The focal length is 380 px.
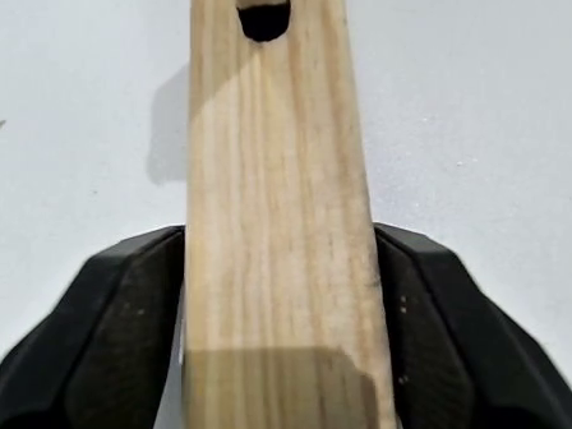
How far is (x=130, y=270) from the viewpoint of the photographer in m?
0.072

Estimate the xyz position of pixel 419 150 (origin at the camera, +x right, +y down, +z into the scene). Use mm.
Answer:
(38, -19, 110)

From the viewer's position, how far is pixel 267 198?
8.4 centimetres

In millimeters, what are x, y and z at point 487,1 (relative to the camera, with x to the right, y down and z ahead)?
(65, -68, 124)

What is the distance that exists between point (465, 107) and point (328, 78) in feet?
0.158

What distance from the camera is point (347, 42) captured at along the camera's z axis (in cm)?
9.5

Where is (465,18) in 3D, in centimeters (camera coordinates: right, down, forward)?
(5.7, -6.2, 12.3)

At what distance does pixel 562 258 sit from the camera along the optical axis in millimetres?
97

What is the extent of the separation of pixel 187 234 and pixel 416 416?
5.7 cm

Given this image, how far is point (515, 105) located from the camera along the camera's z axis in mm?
112

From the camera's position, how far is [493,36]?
0.120 metres

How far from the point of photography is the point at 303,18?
0.320 ft

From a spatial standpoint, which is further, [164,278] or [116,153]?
[116,153]

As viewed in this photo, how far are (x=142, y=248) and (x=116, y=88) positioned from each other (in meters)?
0.067

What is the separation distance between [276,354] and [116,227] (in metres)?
0.062

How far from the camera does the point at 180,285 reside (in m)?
0.091

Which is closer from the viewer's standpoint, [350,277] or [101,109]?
[350,277]

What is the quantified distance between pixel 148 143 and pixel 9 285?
2.08 inches

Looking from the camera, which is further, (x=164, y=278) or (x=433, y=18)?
(x=433, y=18)

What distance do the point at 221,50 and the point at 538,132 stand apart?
0.296 ft

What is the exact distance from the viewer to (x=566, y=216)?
10.0 cm
